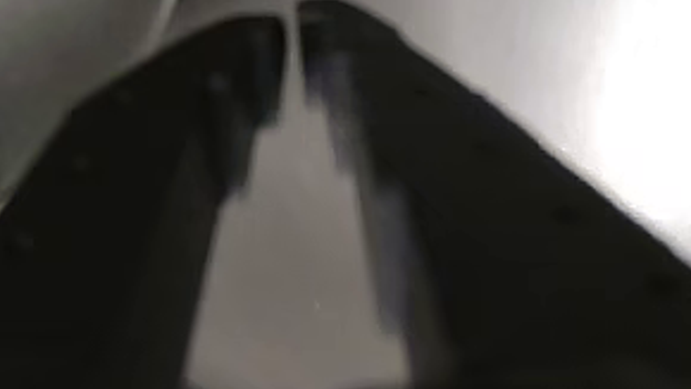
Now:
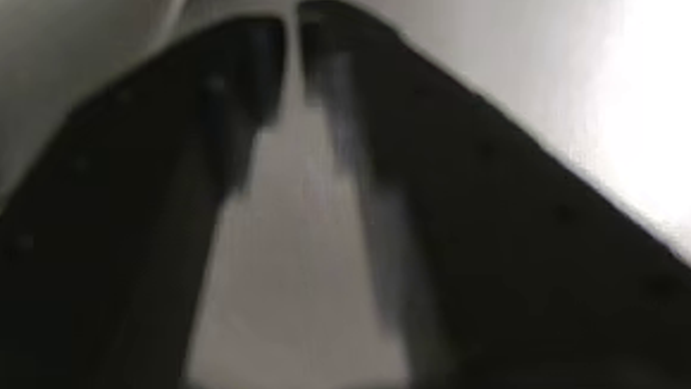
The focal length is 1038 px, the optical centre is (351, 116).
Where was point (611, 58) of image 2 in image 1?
[603, 58]
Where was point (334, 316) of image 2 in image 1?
[330, 316]
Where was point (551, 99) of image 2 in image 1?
[544, 98]
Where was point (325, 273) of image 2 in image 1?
[320, 273]
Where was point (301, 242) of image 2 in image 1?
[296, 242]
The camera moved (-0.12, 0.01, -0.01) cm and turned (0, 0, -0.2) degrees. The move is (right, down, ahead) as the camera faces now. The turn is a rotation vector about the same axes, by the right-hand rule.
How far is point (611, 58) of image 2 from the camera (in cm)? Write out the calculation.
Match in image 1: (603, 58)
Lens distortion: small
With the camera's turn undone = (603, 58) rotated by (0, 0, 0.2) degrees = (603, 59)
Disparity in x = 603 − 611 = -8 px, too small to triangulate
Estimated depth ≈ 15.0 cm
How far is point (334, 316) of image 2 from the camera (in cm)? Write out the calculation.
Match in image 1: (330, 316)
Lens distortion: small
With the camera's turn undone = (330, 316) rotated by (0, 0, 0.2) degrees = (329, 316)
Disparity in x = 329 − 334 = -5 px, too small to triangulate
Estimated depth ≈ 23.4 cm
